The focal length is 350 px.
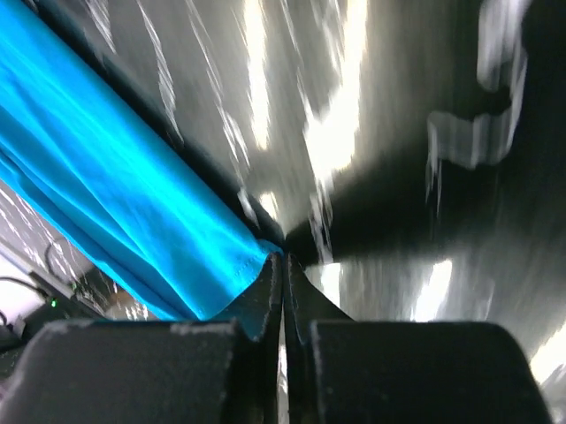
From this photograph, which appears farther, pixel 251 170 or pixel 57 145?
pixel 57 145

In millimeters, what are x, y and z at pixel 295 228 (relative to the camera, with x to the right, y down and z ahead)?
(4, 5, 137)

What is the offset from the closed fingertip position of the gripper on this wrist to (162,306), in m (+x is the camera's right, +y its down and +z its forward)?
(-0.073, 0.035, 0.057)

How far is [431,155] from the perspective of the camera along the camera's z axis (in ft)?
0.292

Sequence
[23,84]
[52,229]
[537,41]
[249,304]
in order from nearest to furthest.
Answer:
[537,41]
[249,304]
[23,84]
[52,229]

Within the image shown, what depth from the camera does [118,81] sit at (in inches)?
5.72

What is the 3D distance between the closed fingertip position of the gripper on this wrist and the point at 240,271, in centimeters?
2.1

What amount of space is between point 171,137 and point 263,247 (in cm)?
6.1

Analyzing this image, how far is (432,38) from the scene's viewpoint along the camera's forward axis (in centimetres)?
7.4

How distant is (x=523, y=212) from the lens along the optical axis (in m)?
0.084

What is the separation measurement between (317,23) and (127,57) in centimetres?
8.4

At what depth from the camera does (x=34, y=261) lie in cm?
54.5

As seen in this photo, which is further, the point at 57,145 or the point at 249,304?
the point at 57,145

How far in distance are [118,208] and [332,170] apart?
0.118m

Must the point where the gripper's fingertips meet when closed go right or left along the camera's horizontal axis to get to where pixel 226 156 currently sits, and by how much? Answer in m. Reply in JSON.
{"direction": "left", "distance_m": 0.021}

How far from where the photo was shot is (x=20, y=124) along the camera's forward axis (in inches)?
7.16

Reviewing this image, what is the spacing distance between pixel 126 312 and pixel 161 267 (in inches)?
10.20

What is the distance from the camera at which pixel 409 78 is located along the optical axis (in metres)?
0.081

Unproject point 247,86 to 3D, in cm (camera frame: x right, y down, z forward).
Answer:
(-1.2, -4.1, 10.9)

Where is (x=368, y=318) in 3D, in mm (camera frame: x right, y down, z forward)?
(34, 43, 144)

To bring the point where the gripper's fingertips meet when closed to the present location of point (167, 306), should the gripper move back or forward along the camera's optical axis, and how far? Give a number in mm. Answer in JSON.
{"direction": "forward", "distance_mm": 58}

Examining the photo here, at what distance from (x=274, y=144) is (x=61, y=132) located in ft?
0.392

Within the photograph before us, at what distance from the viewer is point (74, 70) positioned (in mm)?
141

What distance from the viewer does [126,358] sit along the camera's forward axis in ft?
0.105

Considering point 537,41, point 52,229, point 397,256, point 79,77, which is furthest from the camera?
point 52,229

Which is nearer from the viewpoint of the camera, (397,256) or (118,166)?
(397,256)

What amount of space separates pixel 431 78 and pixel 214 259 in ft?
0.391
